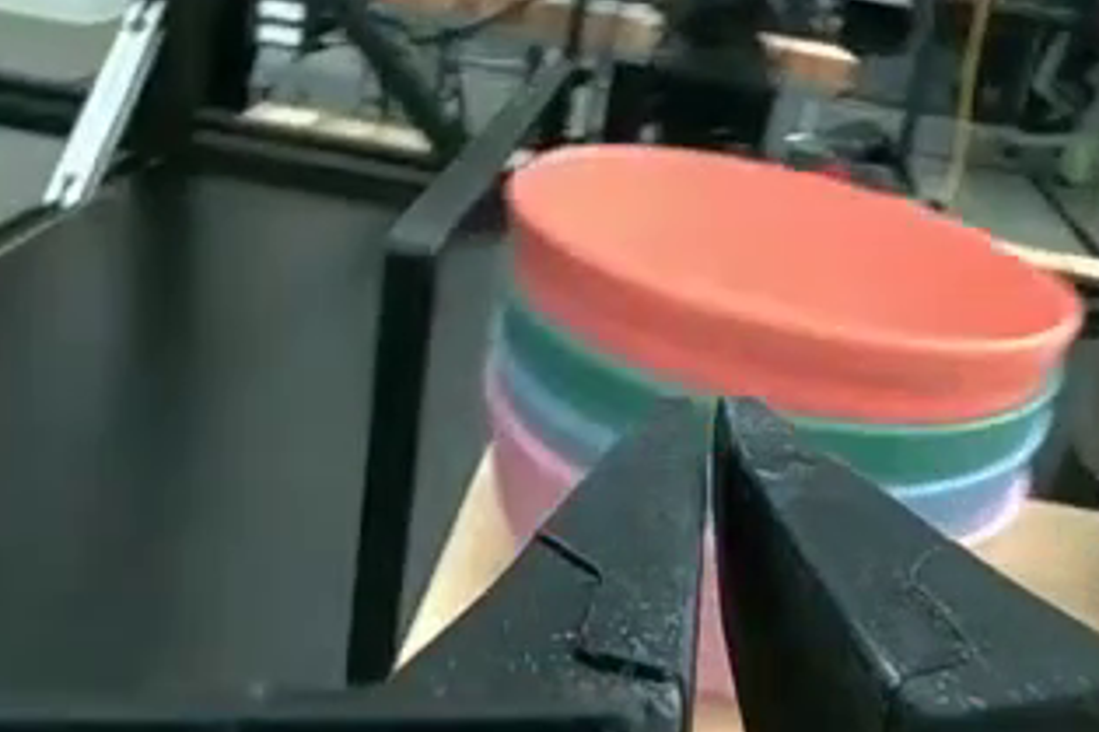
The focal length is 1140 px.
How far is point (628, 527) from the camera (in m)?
0.077
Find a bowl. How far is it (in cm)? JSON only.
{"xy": [785, 246], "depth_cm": 35.3}
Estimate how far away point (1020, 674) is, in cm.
6.0
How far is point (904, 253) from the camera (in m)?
0.345
